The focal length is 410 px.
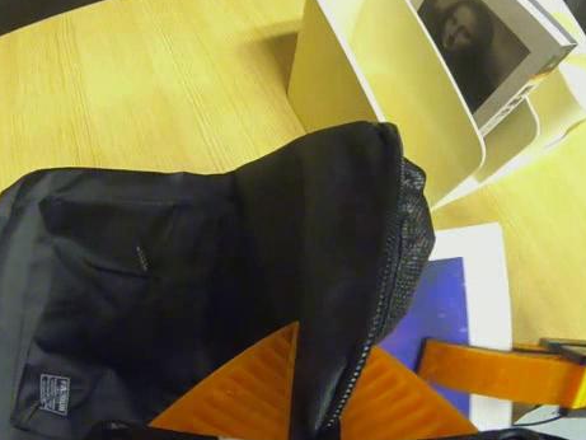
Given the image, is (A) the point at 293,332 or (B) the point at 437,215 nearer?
(A) the point at 293,332

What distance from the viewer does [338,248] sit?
12.7cm

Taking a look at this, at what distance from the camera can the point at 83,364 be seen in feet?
0.987

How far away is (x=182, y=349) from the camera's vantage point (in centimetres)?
31.1

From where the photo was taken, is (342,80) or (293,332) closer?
(293,332)

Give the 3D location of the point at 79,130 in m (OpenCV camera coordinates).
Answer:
(-0.255, -0.113, 0.425)

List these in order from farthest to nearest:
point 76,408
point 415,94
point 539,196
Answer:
point 539,196, point 415,94, point 76,408

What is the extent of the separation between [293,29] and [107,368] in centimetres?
51.8

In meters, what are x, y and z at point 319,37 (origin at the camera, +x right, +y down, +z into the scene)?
(0.023, -0.185, 0.330)

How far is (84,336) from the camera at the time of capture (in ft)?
1.015

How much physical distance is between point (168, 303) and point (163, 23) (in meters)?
0.432

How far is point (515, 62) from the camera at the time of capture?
11.26 inches

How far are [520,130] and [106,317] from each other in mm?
448

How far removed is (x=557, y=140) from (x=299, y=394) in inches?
20.39

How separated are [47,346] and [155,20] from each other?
48.8 centimetres

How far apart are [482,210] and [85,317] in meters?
0.447

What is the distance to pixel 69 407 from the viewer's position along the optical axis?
0.279m

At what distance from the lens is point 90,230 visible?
331 millimetres

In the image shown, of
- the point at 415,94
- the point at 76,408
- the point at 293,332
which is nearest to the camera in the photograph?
the point at 293,332

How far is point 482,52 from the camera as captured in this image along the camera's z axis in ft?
1.036

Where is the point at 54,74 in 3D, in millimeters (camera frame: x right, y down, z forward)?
(-326, -210, 447)

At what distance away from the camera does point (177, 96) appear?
45.5cm
